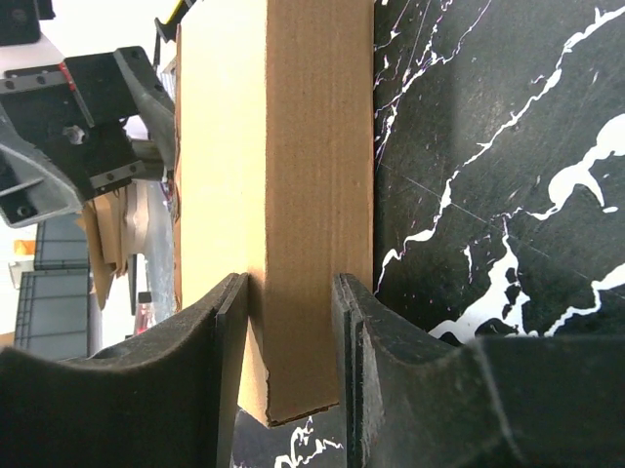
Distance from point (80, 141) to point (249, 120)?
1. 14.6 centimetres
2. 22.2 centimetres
2
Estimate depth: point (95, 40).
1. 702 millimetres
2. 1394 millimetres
1
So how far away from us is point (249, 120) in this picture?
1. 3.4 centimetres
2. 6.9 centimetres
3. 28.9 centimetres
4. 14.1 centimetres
4
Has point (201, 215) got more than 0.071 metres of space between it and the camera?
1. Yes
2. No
1
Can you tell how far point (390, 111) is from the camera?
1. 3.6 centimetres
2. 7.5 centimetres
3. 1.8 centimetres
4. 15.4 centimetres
4
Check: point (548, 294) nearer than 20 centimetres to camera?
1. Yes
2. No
1
